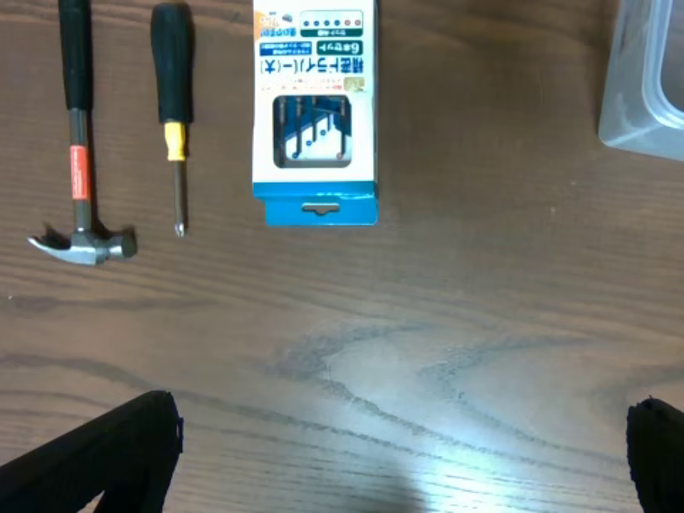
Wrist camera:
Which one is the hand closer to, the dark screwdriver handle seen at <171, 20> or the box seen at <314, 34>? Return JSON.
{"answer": "box"}

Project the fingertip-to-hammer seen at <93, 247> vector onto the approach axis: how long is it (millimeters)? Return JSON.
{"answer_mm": 204}

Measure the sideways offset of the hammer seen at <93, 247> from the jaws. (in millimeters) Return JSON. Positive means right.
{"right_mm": -206}

